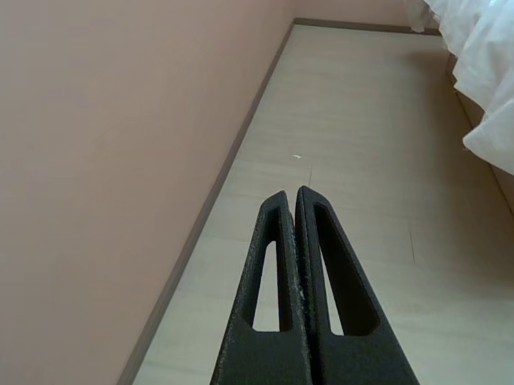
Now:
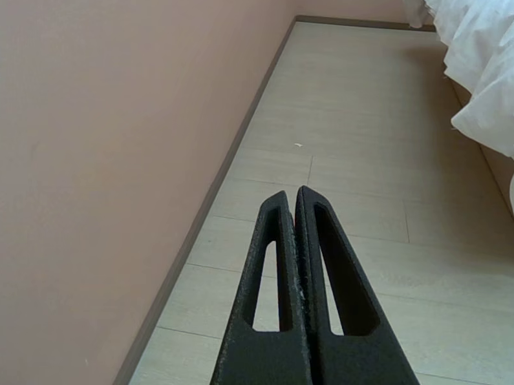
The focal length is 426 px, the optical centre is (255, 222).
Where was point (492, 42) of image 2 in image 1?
[508, 56]
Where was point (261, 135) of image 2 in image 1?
[258, 146]
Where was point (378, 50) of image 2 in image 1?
[379, 55]
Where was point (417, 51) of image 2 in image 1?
[419, 55]
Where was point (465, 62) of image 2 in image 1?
[477, 75]
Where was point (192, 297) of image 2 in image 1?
[182, 327]
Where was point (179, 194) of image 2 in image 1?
[168, 216]
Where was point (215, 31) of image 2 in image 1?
[208, 40]
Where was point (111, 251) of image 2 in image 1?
[89, 290]
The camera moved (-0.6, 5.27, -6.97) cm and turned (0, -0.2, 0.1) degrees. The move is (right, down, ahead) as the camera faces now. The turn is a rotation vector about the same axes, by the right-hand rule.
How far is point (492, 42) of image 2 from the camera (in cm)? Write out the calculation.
Same point in image 1: (508, 56)
Lens distortion: small
Corrected for the turn = (508, 56) rotated by (0, 0.2, -0.1) degrees = (510, 55)
Disparity in x = 510 - 492 = 18 px
Pixels from centre = 510 - 255 = 255 px
Depth = (focal length × move right - pixels from centre × move ahead) / disparity = (426 × (-0.6) - 255 × (-6.97)) / 18 = (-255.6 - (-1777.35)) / 18 = 1521.75 / 18 = 84.5 cm
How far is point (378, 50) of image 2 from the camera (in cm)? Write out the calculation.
Same point in image 1: (379, 55)
Lens distortion: small
Corrected for the turn = (379, 55) rotated by (0, 0.2, -0.1) degrees = (380, 55)
Disparity in y = 55 - 50 = 5 px, too small to triangulate
Estimated depth ≈ 241.1 cm
